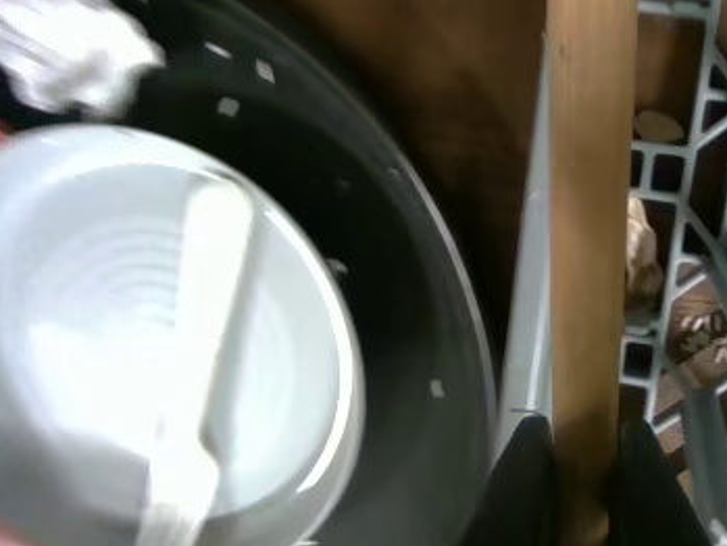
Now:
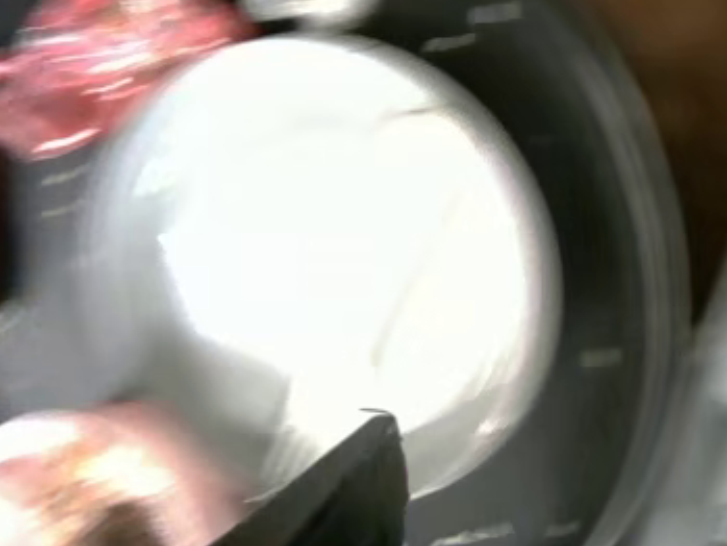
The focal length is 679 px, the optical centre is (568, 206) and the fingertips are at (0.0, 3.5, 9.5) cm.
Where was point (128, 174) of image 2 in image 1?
out of view
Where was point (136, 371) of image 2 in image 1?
out of view
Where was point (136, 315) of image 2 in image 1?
out of view
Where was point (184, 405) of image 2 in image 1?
[41, 509]
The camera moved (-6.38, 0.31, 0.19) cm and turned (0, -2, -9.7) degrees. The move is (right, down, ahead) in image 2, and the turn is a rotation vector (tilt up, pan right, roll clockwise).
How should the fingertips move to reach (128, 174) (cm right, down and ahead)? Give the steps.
In image 1: out of view, so can't triangulate
Depth by eye ≈ 27.3 cm
Right of the camera ≈ -17.9 cm
Down from the camera ≈ -1.3 cm
Offset = (right, down, depth) − fingertips = (-17.9, -1.3, 27.3) − (0.0, 3.5, 9.5) = (-17.9, -4.8, 17.8) cm
Between the fingers? no
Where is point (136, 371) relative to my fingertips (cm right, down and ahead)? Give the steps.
In image 1: out of view, so can't triangulate
Depth by eye ≈ 28.0 cm
Right of the camera ≈ -18.1 cm
Down from the camera ≈ 6.9 cm
Offset = (right, down, depth) − fingertips = (-18.1, 6.9, 28.0) − (0.0, 3.5, 9.5) = (-18.1, 3.4, 18.5) cm
Between the fingers? no
